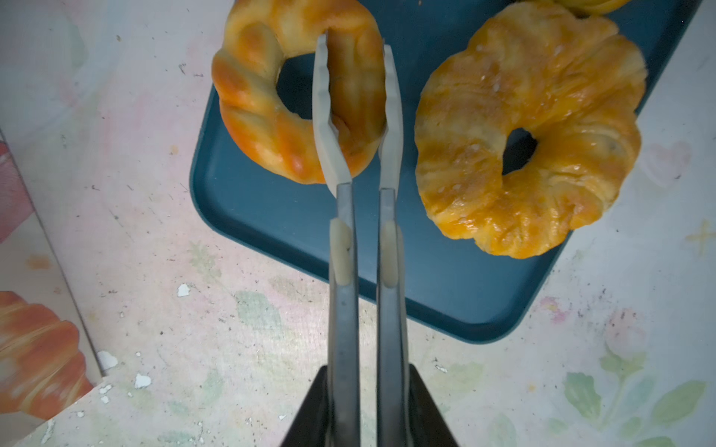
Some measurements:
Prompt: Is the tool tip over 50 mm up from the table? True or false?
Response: true

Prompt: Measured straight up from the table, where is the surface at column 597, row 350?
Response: 0 mm

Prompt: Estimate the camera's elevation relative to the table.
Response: 198 mm

